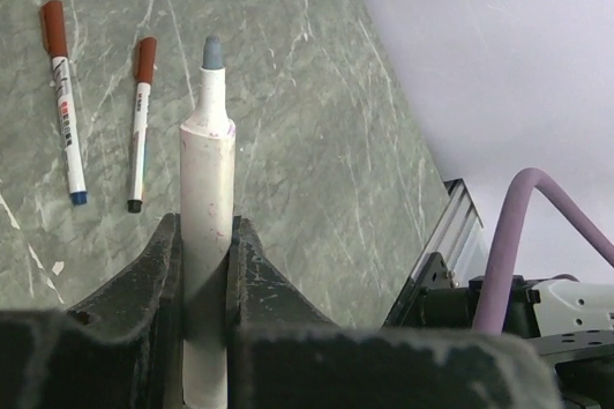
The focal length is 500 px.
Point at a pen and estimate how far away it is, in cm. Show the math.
Location: (208, 175)
Edges: (180, 231), (232, 231)
Size in pixels = 232 - 180 = 52 px
Physical size ~ 1.2 cm
Depth = focal length * physical size / size in pixels = 500 * 1.2 / 52 = 11.5 cm
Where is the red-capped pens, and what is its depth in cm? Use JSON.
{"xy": [65, 117], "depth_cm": 32.7}
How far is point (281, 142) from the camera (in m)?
0.498
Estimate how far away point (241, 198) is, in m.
0.438
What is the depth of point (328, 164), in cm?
55.0
